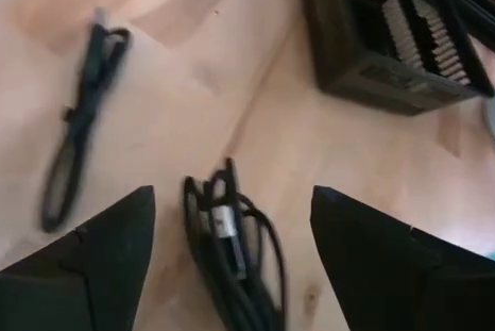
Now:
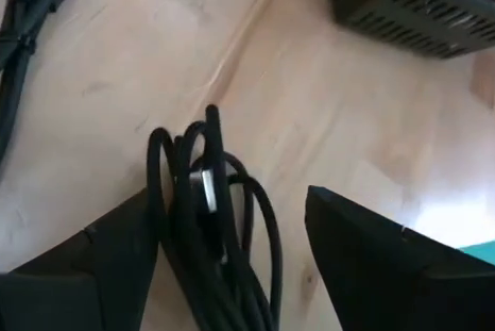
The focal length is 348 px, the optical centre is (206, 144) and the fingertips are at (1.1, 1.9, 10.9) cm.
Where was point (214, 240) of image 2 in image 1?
[235, 259]
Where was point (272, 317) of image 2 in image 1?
[282, 323]
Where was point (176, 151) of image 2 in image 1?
[201, 192]
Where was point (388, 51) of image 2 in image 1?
[364, 111]
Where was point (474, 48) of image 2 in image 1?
[433, 107]
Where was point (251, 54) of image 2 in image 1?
[255, 118]
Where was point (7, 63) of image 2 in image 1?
[80, 131]
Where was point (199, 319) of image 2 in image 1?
[225, 320]
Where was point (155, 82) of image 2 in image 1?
[183, 141]
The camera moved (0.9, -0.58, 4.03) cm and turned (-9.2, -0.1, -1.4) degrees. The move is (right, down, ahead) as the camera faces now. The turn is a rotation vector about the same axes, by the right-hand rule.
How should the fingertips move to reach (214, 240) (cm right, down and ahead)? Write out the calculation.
In image 1: (235, 259)
Lens distortion: small
With the camera's turn undone = (235, 259) rotated by (9.2, 0.1, 1.4) degrees = (232, 200)
Shift in y = 200 - 240 = -40 px
Pixels from centre = 200 - 144 = 56 px
Depth = (focal length * move down - pixels from centre * move ahead) / shift = (348 * (-0.58) - 56 * 4.03) / (-40) = (-201.84 - 225.68) / (-40) = -427.52 / (-40) = 10.7 cm
Right of the camera = (x - centre x) * depth / focal length = (214 - 206) * 10.7 / 348 = 0.2 cm
Down from the camera = (y - centre y) * depth / focal length = (240 - 144) * 10.7 / 348 = 3.0 cm
From the fingertips = (right, down, depth) - fingertips = (0.2, 3.0, 10.7) - (1.1, 1.9, 10.9) = (-0.9, 1.1, -0.2) cm
Between the fingers? yes
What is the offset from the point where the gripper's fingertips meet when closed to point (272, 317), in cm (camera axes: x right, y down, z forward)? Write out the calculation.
In image 1: (282, 323)
Lens distortion: small
With the camera's turn undone = (282, 323) rotated by (9.2, 0.1, 1.4) degrees = (274, 259)
Shift in y = 259 - 317 = -58 px
Pixels from centre = 259 - 144 = 115 px
Depth = (focal length * move down - pixels from centre * move ahead) / shift = (348 * (-0.58) - 115 * 4.03) / (-58) = (-201.84 - 463.45) / (-58) = -665.29 / (-58) = 11.5 cm
Right of the camera = (x - centre x) * depth / focal length = (272 - 206) * 11.5 / 348 = 2.2 cm
Down from the camera = (y - centre y) * depth / focal length = (317 - 144) * 11.5 / 348 = 5.7 cm
From the fingertips = (right, down, depth) - fingertips = (2.2, 5.7, 11.5) - (1.1, 1.9, 10.9) = (1.1, 3.8, 0.6) cm
Between the fingers? no
